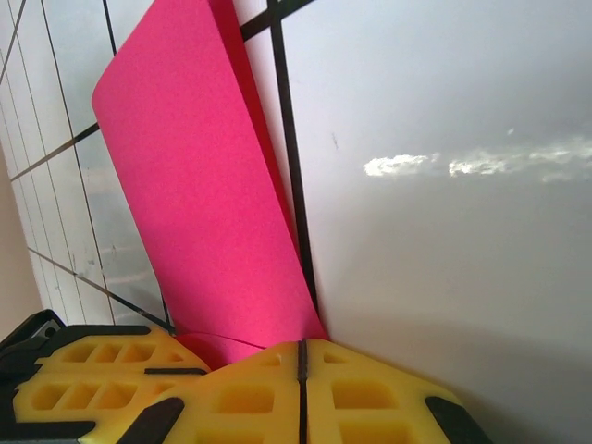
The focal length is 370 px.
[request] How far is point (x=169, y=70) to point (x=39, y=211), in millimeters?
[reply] 365 millimeters
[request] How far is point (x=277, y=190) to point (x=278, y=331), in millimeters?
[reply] 42 millimeters
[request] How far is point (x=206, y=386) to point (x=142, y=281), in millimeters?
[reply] 131 millimeters
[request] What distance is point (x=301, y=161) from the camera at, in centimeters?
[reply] 8.4 centimeters
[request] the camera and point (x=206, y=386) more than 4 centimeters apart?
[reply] Yes
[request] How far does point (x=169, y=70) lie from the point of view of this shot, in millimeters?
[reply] 114 millimeters
